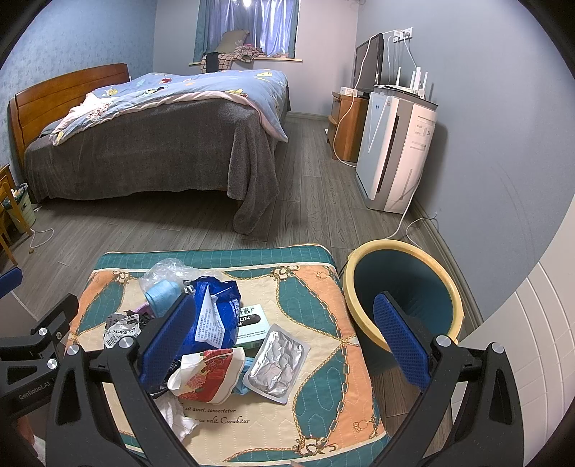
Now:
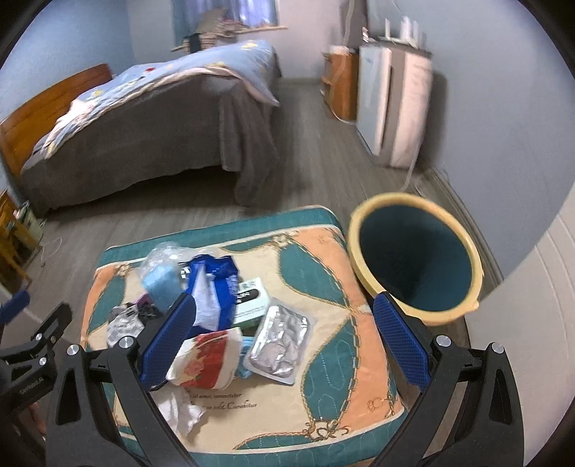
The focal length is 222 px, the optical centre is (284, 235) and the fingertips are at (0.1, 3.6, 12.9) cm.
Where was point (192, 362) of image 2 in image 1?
[196, 376]
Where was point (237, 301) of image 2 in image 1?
[239, 324]
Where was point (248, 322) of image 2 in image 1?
[248, 343]
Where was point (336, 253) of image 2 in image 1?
[332, 290]
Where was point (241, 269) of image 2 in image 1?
[242, 295]
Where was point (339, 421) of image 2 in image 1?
[328, 439]
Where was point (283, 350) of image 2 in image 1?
[279, 371]
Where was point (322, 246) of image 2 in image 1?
[319, 282]
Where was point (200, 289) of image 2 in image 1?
[206, 308]
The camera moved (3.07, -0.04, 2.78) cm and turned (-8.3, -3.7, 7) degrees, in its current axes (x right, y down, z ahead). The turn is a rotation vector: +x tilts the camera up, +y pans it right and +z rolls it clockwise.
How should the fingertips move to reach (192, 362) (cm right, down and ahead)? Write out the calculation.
Match in image 1: (196, 376)
Lens distortion: too large to triangulate
Depth by eye ≈ 18.5 cm
Right of the camera ≈ -9.5 cm
Down from the camera ≈ 13.1 cm
Offset = (right, down, depth) − fingertips = (-9.5, 13.1, 18.5) − (0.1, 3.6, 12.9) = (-9.6, 9.5, 5.6) cm
Between the fingers? no
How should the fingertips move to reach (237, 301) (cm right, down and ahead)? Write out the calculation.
Match in image 1: (239, 324)
Lens distortion: small
Without the rotation = (239, 324) rotated by (8.3, 3.7, -7) degrees = (264, 292)
Disparity in x = 264 − 237 = 27 px
Pixels from centre = 264 − 284 = -20 px
Depth = (focal length × move right − pixels from centre × move ahead) ÷ disparity = (222 × 3.07 − (-20) × 2.78) ÷ 27 = (681.54 − (-55.6)) ÷ 27 = 737.14 ÷ 27 = 27.3 cm
Right of the camera ≈ -6.1 cm
Down from the camera ≈ 8.6 cm
Offset = (right, down, depth) − fingertips = (-6.1, 8.6, 27.3) − (0.1, 3.6, 12.9) = (-6.2, 5.0, 14.4) cm
Between the fingers? no
